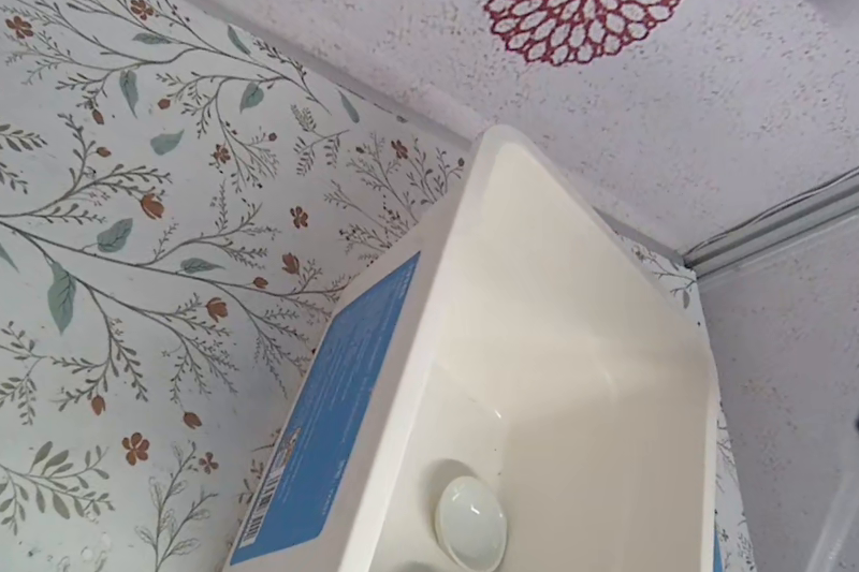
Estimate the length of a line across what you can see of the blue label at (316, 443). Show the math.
Real size: about 17.9 cm
Edges: (274, 551), (382, 279)
Size in the image = sqrt((382 - 274)^2 + (551 - 279)^2) = 293 px
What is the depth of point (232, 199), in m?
0.510
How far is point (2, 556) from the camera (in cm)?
35.8
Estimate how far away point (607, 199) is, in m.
0.863
